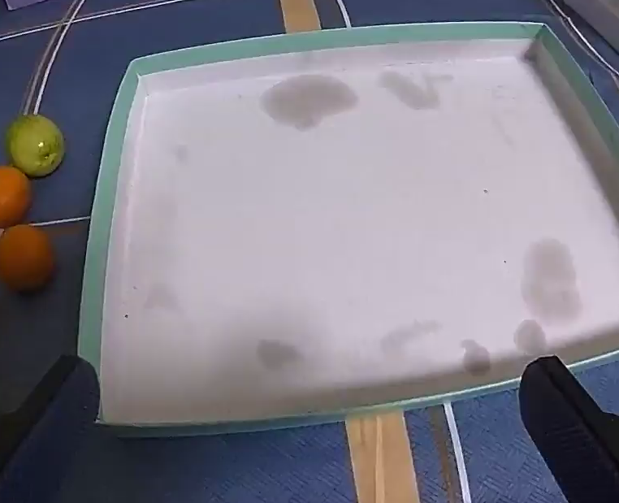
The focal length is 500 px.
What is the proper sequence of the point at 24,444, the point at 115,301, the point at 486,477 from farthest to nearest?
1. the point at 115,301
2. the point at 486,477
3. the point at 24,444

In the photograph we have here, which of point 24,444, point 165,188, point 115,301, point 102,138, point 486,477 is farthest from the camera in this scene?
point 102,138

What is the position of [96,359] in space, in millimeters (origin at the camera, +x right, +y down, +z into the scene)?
(-93, 48, 201)

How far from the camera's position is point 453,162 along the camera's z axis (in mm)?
272

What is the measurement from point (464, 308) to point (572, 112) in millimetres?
162

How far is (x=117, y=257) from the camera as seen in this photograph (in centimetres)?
24.5

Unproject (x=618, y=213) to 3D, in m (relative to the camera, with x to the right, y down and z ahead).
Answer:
(0.178, -0.019, 0.247)

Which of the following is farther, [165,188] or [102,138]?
[102,138]

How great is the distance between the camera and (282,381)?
215mm

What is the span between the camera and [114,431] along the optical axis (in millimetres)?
189

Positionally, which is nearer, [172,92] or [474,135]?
[474,135]

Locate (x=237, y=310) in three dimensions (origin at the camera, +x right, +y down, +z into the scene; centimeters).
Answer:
(-3.4, 2.8, 23.3)

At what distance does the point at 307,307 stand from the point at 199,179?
0.326 feet

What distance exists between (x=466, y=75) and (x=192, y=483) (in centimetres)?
29.3

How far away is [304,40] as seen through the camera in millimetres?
299

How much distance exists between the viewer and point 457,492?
0.607ft

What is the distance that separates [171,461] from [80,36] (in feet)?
1.137

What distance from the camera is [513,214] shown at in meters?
0.252

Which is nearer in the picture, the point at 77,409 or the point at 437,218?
the point at 77,409

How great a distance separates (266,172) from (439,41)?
0.151 m

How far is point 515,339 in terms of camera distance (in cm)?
21.7

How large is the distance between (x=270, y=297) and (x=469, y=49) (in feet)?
0.720

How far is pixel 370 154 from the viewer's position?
0.277m
